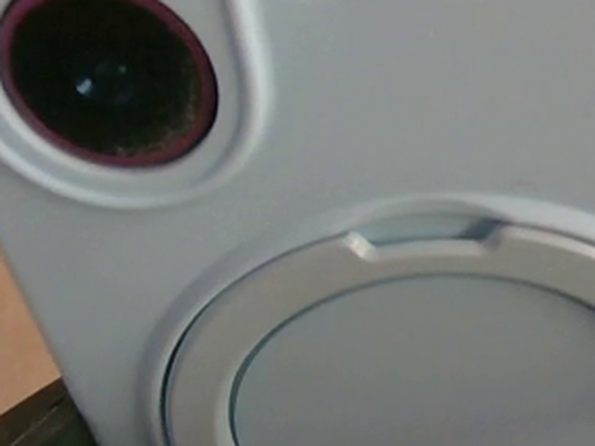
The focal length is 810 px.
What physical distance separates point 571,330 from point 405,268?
0.055 feet

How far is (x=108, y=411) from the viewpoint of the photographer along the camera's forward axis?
0.087 m

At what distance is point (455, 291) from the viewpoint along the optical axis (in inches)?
2.83

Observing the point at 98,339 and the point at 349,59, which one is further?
the point at 98,339

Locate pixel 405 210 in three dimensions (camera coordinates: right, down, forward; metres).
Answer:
(0.009, -0.001, 0.068)

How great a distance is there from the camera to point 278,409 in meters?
0.082

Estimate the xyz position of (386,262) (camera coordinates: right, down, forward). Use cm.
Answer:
(0.8, 0.3, 6.9)

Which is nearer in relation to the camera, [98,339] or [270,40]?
[270,40]

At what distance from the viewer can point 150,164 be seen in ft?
0.224

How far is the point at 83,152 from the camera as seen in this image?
0.069 metres

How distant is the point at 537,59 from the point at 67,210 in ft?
0.135

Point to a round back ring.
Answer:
[452, 403]

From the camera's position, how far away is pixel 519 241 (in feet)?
0.217

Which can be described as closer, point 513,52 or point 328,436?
point 513,52

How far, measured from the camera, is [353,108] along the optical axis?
63mm

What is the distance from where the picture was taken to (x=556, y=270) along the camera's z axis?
0.220 feet
